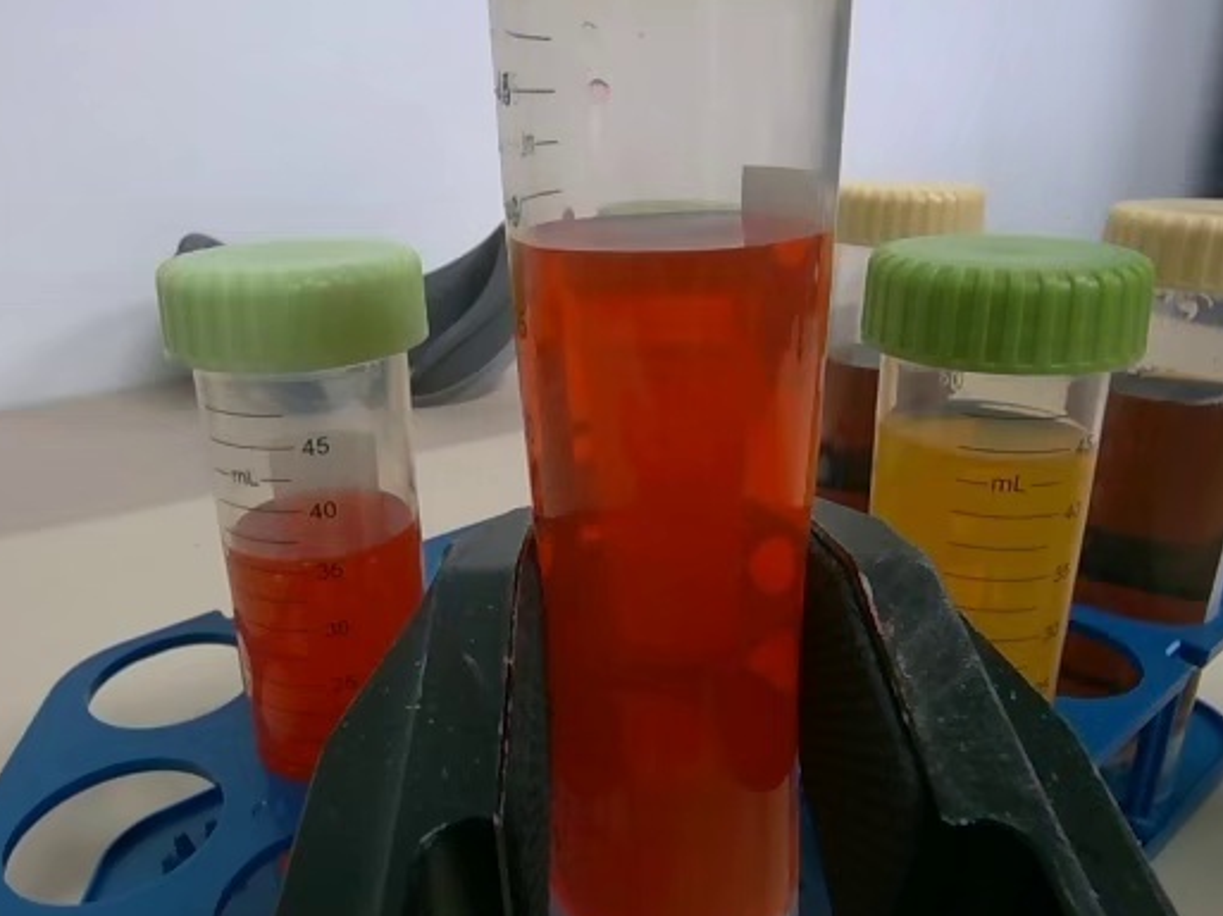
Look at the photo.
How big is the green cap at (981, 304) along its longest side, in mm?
34

